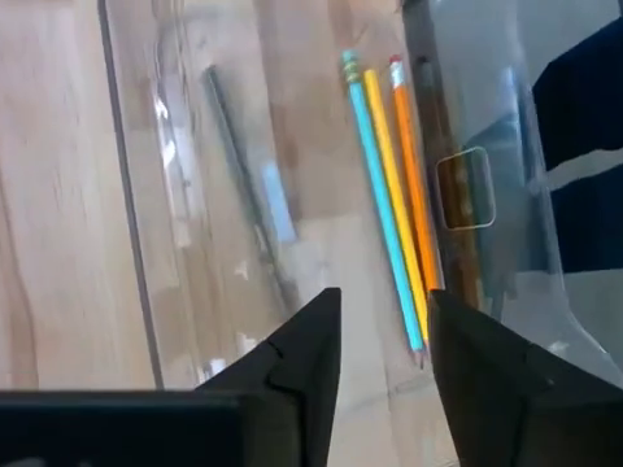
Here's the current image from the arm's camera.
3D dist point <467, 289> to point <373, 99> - 13 centimeters.
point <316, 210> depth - 24 centimeters.
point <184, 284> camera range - 22 centimeters.
